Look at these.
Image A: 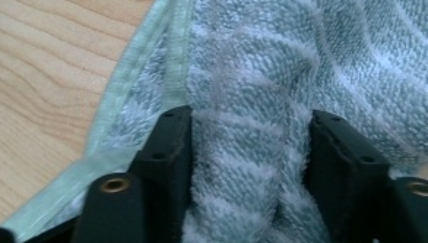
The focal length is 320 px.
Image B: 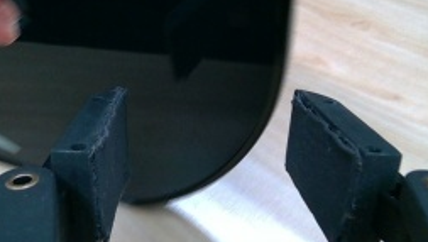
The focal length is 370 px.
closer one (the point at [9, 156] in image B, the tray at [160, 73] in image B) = The tray at [160, 73] in image B
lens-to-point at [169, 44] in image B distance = 0.114 meters
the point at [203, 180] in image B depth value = 0.138 meters
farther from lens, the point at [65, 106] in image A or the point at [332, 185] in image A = The point at [65, 106] in image A
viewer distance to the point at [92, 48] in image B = 0.111 meters
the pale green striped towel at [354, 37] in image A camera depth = 0.112 meters
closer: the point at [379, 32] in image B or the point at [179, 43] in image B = The point at [179, 43] in image B
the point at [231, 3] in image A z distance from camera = 0.115 meters
